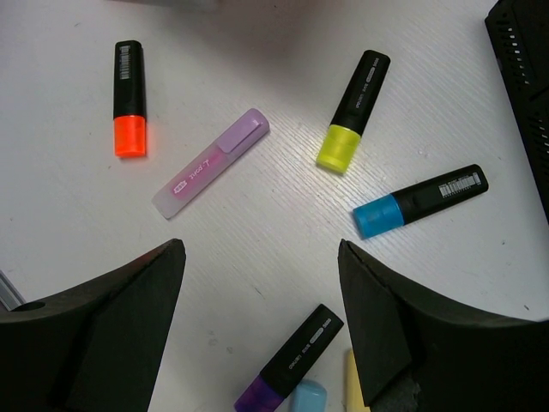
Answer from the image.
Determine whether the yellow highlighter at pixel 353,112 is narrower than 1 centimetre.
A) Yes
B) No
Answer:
B
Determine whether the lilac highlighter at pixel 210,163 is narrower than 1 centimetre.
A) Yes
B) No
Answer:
B
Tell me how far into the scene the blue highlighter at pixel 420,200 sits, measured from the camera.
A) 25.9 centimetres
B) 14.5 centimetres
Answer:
A
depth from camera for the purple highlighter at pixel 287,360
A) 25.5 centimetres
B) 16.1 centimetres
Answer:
A
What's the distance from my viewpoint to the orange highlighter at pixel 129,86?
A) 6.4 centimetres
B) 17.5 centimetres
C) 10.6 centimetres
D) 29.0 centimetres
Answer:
D
